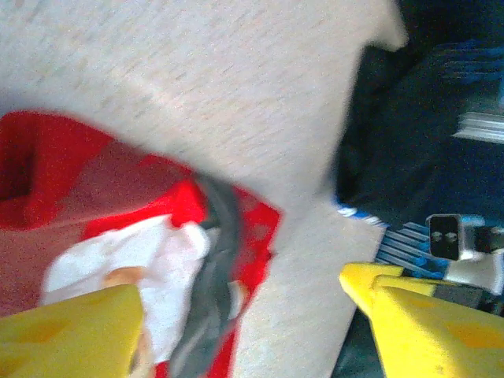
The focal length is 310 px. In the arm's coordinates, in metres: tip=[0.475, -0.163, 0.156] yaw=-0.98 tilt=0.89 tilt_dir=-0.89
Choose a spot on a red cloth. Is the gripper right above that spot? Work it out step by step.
Red cloth: pixel (91, 184)
Where the gripper would land: (117, 216)
Gap right in the picture ≈ -0.006 m
Gap up in the picture ≈ 0.017 m
Picture right, in the arm's axes = (cos(yaw), sin(yaw)) = (cos(-0.98), sin(-0.98)) = (0.557, -0.830)
Picture up, in the arm's axes = (-sin(yaw), cos(yaw)) = (0.830, 0.557)
Move = gap right * picture right + gap up * picture up = -0.006 * (0.557, -0.830) + 0.017 * (0.830, 0.557) = (0.011, 0.014) m
Target = tip + move = (0.475, -0.163) + (0.011, 0.014) = (0.486, -0.149) m
Length of the move = sqrt(0.011^2 + 0.014^2) = 0.018 m
Lined up (within 0.02 m)? 0.018 < 0.02, so yes
